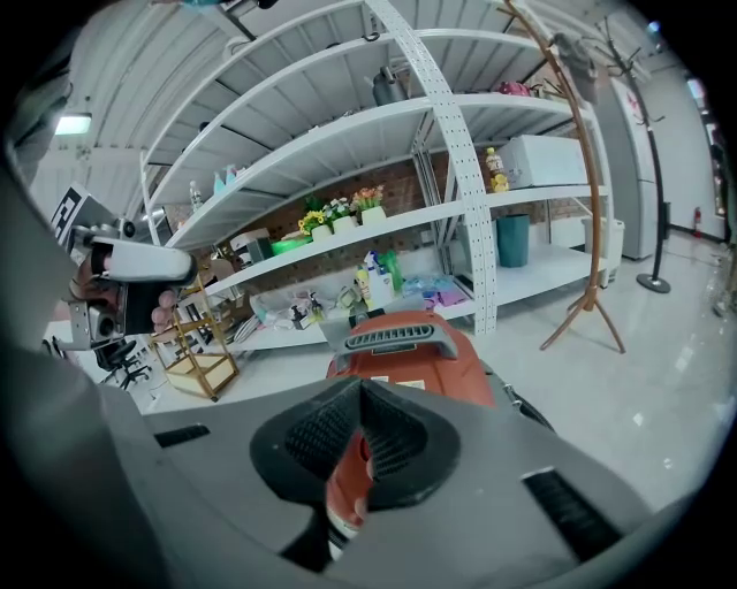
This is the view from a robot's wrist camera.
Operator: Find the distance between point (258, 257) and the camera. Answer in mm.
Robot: Approximately 777 mm.
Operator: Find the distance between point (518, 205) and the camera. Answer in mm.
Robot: Approximately 1033 mm.
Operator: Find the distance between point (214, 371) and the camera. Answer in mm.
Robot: Approximately 940 mm.
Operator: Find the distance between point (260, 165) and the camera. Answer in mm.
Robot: Approximately 574 mm.
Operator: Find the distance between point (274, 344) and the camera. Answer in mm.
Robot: Approximately 952 mm.
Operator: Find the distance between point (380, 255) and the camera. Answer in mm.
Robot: Approximately 1104 mm.
